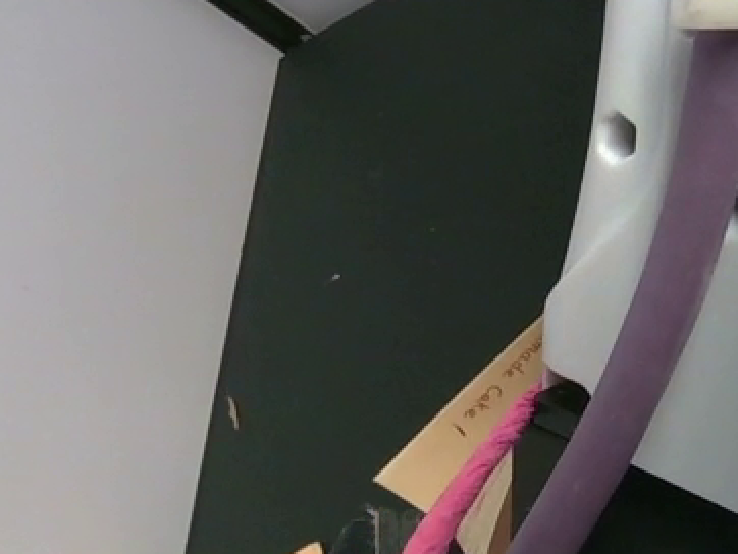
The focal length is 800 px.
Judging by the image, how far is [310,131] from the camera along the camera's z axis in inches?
32.82

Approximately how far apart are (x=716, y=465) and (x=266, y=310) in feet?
2.28

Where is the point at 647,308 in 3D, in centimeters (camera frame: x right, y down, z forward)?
(3.4, 0.4, 9.6)

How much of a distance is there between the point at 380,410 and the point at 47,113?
418mm

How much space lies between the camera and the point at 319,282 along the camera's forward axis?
728mm

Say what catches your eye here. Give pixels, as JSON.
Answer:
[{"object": "pink rope handle", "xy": [484, 453]}]

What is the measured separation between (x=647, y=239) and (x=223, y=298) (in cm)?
77.1

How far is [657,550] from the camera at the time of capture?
0.11 metres

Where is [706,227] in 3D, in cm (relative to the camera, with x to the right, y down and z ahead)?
(3.8, -0.6, 9.0)

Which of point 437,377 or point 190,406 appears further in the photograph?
point 190,406

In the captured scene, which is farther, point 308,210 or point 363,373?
point 308,210

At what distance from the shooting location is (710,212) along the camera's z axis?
0.09 meters

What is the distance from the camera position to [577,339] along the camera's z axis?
0.11m

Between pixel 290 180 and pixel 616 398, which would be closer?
pixel 616 398

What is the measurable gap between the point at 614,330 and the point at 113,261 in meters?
0.71

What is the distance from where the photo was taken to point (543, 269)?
54.7 cm

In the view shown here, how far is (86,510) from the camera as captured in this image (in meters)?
0.70

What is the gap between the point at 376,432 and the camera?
606 millimetres
